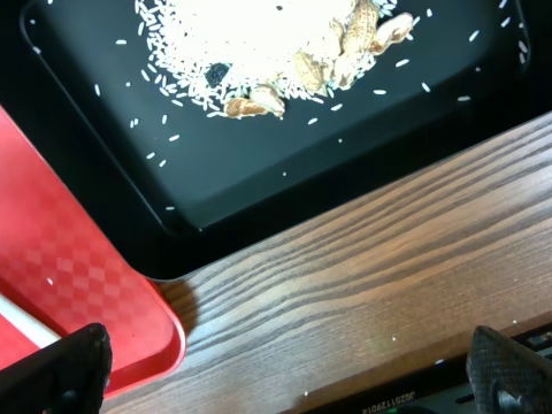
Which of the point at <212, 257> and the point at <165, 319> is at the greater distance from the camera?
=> The point at <165, 319>
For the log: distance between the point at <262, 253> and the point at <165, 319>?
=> 101 millimetres
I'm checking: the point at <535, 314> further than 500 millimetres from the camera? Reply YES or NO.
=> NO
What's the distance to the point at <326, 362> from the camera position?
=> 304 millimetres
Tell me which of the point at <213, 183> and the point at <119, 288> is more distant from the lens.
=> The point at <119, 288>
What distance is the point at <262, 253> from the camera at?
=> 268 millimetres
